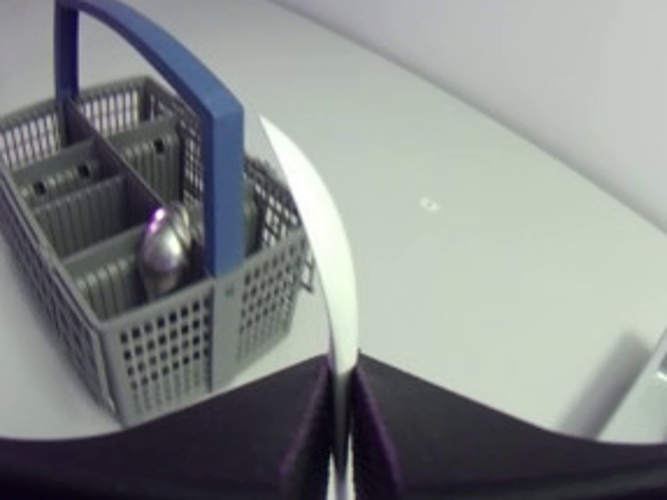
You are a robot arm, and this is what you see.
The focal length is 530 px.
The z-distance from the camera to the basket seen at 149,322 is 25.0 centimetres.
The distance between the lens and the surface at 22,247 is 30.5 centimetres.
Of the surface at 110,424 and the surface at 101,119, nearest the camera position is the surface at 110,424.
The depth of the surface at 298,263 is 33.4 centimetres.
The distance of the basket seen at 149,322 from the surface at 182,189 is about 18.0 centimetres.
The distance between the lens and the surface at 63,115 is 36.4 centimetres.
The z-distance from the camera to the surface at 663,96 is 55.9 centimetres.
